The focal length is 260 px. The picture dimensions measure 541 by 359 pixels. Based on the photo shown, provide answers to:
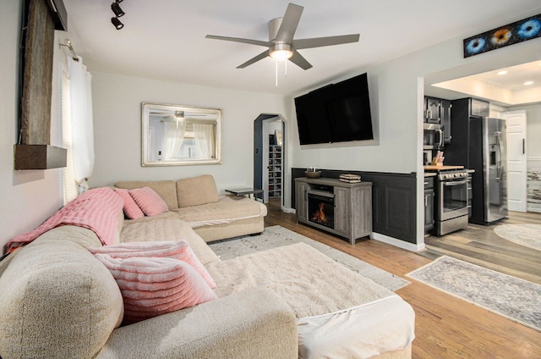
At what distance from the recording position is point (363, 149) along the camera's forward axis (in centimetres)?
394

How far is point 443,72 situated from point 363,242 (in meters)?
2.32

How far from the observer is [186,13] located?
2242mm

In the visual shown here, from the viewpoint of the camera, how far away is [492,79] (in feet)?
14.9

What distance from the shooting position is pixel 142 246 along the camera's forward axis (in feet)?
3.75

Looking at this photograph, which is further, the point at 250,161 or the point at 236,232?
the point at 250,161

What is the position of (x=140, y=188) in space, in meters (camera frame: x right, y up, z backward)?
(-1.84, -0.13, -3.64)

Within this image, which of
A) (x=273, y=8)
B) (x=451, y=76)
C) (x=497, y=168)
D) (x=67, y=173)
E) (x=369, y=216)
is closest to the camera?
(x=273, y=8)

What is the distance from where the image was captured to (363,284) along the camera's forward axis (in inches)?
54.3

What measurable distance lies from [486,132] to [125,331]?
566cm

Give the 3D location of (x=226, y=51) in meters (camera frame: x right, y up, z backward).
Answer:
(-0.53, 1.52, -3.04)

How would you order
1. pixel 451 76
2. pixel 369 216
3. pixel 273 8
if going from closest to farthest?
1. pixel 273 8
2. pixel 451 76
3. pixel 369 216

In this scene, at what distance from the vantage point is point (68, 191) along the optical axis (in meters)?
2.48

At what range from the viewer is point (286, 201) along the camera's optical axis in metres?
5.67

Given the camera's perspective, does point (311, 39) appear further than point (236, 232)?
No

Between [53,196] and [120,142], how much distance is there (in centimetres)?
221

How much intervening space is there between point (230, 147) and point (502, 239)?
14.7 ft

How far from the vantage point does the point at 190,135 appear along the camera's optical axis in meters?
4.50

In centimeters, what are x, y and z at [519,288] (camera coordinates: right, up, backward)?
(222, -97, -229)

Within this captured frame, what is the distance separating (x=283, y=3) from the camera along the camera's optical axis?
6.81ft

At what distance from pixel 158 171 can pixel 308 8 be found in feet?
10.9

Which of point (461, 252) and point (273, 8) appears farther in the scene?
point (461, 252)

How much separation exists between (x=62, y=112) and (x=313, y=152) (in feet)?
12.4
